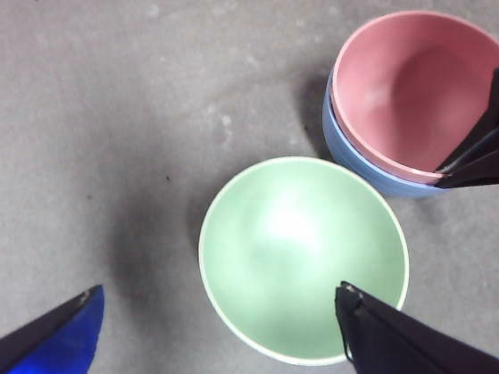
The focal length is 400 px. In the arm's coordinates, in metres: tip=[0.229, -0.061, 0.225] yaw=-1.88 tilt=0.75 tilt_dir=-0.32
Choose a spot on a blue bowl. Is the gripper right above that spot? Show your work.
Blue bowl: at (345, 155)
Where the gripper would land: (218, 350)
Gap right in the image ≈ 0.102 m
Gap up in the image ≈ 0.142 m
Image right, in the arm's axes = (cos(yaw), sin(yaw)) = (cos(-1.88), sin(-1.88)) = (-0.304, -0.953)
Image up, in the arm's axes = (-sin(yaw), cos(yaw)) = (0.953, -0.304)
Move = gap right × image right + gap up × image up = 0.102 × (-0.304, -0.953) + 0.142 × (0.953, -0.304) = (0.104, -0.140) m
Target = tip + move = (0.229, -0.061) + (0.104, -0.140) = (0.333, -0.201) m
Distance to move = √(0.104² + (-0.140)²) = 0.174 m
Lined up (within 0.02 m)? 0.174 ≥ 0.02, so no
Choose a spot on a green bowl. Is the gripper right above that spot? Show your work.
Green bowl: at (296, 227)
Where the gripper would land: (218, 350)
Gap right in the image ≈ 0.071 m
Gap up in the image ≈ 0.104 m
Image right, in the arm's axes = (cos(yaw), sin(yaw)) = (cos(-1.88), sin(-1.88)) = (-0.304, -0.953)
Image up, in the arm's axes = (-sin(yaw), cos(yaw)) = (0.953, -0.304)
Move = gap right × image right + gap up × image up = 0.071 × (-0.304, -0.953) + 0.104 × (0.953, -0.304) = (0.078, -0.099) m
Target = tip + move = (0.229, -0.061) + (0.078, -0.099) = (0.307, -0.160) m
Distance to move = √(0.078² + (-0.099)²) = 0.126 m
Lined up (within 0.02 m)? 0.126 ≥ 0.02, so no
